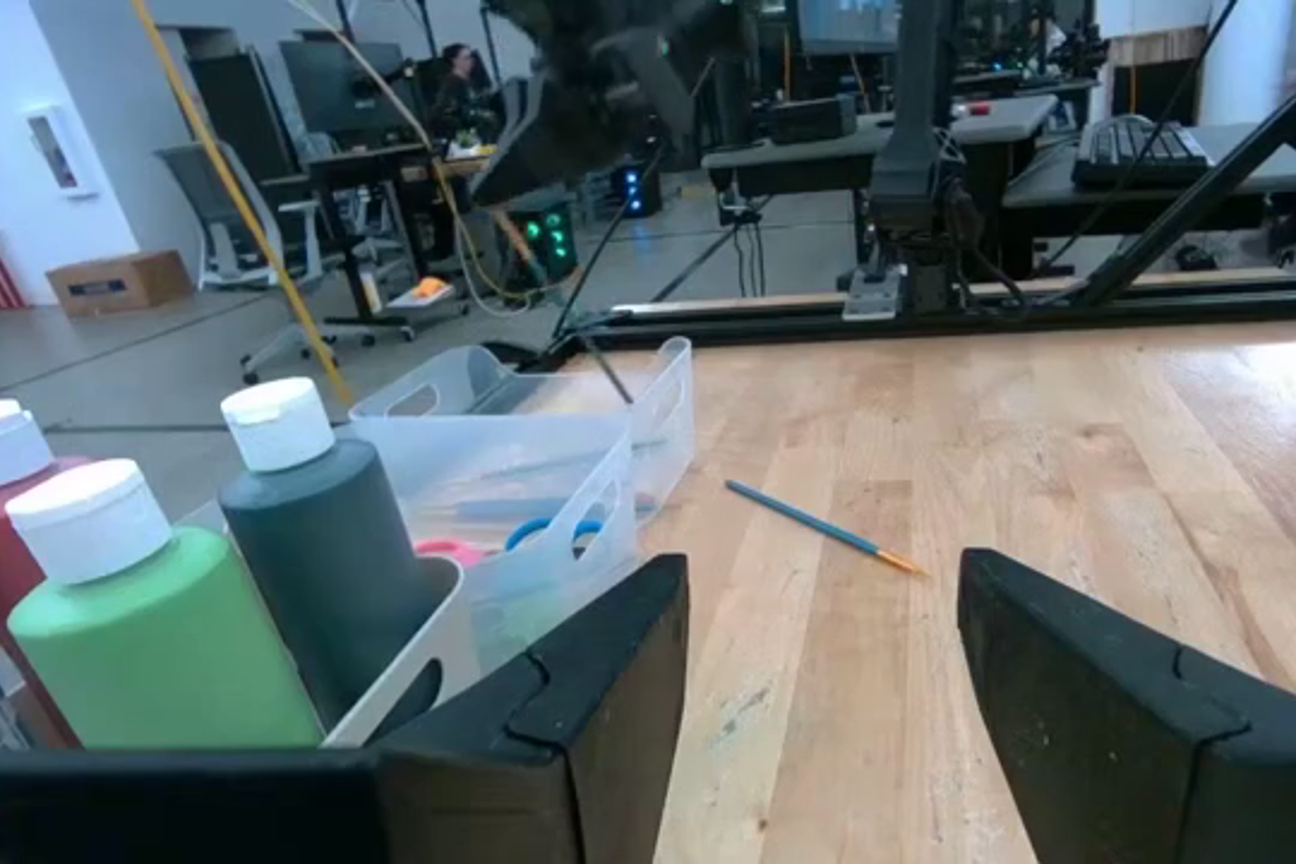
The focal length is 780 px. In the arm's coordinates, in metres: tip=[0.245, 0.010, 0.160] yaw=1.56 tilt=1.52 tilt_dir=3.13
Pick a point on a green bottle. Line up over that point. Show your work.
Green bottle: at (145, 632)
Where the gripper would land: below the picture
Error right in the picture ≈ -0.166 m
Error up in the picture ≈ 0.064 m
Picture right, in the arm's axes = (cos(yaw), sin(yaw)) = (cos(1.56), sin(1.56)) = (0.011, 1.000)
Picture up, in the arm's axes = (-sin(yaw), cos(yaw)) = (-1.000, 0.011)
Move = error right × picture right + error up × picture up = -0.166 × (0.011, 1.000) + 0.064 × (-1.000, 0.011) = (-0.066, -0.165) m
Goal = tip + move = (0.245, 0.010) + (-0.066, -0.165) = (0.179, -0.155) m
Length of the move = √((-0.066)² + (-0.165)²) = 0.178 m
Lined up before moving (within 0.02 m)? 0.178 ≥ 0.02, so no
